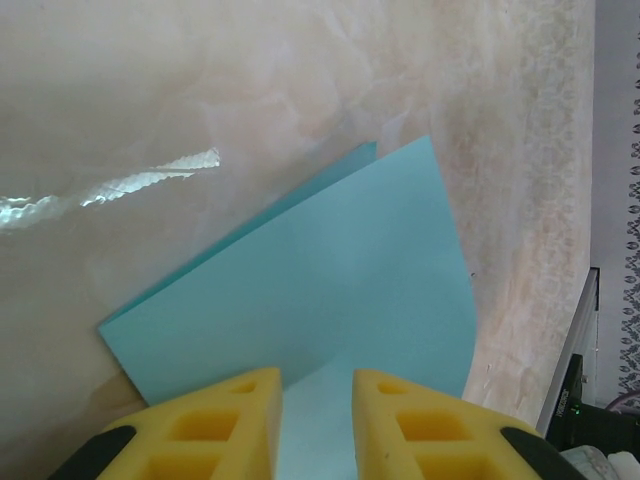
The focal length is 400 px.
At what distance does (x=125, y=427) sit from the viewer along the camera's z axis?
2.48 inches

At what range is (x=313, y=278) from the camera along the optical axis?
0.105 m

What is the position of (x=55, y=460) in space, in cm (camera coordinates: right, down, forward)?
(-4.3, 3.6, 6.5)

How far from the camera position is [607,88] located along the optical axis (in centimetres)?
54.4

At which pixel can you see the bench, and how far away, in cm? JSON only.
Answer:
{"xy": [200, 90], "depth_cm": 8.1}

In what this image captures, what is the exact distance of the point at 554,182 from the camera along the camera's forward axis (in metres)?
0.347

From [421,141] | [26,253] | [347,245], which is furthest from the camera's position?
[421,141]

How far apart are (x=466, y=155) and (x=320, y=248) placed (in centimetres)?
11.8

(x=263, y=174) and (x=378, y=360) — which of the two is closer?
(x=263, y=174)

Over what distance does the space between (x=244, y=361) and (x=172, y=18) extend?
0.073 meters

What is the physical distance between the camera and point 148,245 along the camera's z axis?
7.5 cm

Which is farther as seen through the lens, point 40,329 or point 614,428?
point 614,428

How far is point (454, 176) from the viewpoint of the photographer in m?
0.180

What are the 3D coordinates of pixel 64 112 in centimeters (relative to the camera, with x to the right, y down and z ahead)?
(-4.0, -2.1, 6.3)

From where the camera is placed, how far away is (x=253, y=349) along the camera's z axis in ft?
0.305

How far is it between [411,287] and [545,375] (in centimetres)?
31.8

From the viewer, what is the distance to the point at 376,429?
6.4 cm

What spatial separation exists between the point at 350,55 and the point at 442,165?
0.072m
